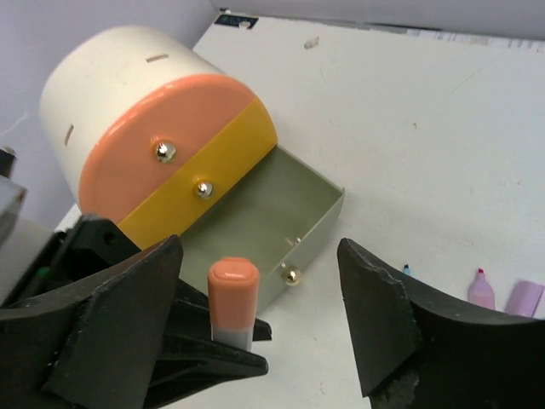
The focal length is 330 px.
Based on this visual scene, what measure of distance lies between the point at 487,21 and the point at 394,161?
0.278 metres

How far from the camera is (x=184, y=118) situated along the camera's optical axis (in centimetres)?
31.3

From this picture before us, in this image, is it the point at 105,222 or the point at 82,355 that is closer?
the point at 82,355

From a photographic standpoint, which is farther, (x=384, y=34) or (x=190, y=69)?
(x=384, y=34)

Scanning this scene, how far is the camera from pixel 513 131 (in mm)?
432

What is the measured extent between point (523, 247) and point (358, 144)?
0.244 metres

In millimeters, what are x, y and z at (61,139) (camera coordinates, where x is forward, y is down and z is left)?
(327, -69, 209)

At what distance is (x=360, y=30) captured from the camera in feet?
1.952

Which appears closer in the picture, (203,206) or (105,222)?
(105,222)

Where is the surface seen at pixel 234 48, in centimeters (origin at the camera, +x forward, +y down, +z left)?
(68.1, -33.1, 7.9)

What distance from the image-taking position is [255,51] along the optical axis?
2.156 feet

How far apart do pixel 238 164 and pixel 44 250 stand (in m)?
0.254

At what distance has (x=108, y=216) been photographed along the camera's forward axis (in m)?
0.326

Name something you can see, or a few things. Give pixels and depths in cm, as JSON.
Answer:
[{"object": "brass knob", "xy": [291, 274], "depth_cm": 38.1}]

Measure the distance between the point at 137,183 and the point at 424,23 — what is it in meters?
0.543

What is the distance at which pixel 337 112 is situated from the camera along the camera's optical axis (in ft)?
1.747

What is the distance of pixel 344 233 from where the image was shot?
0.446 meters

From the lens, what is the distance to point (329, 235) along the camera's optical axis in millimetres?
451
